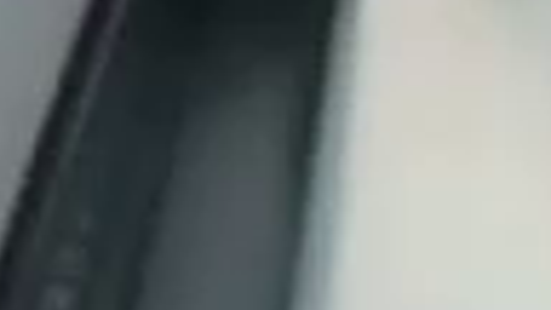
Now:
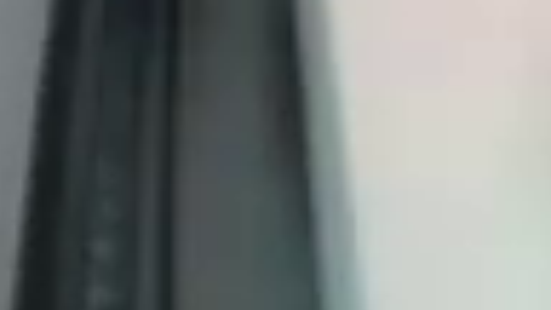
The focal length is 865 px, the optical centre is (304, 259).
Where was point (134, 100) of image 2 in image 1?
out of view
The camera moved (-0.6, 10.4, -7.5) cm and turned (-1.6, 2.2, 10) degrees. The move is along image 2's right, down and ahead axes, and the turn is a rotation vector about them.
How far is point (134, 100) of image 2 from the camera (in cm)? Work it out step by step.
Same point in image 1: out of view, so can't triangulate
Depth ≈ 30.9 cm
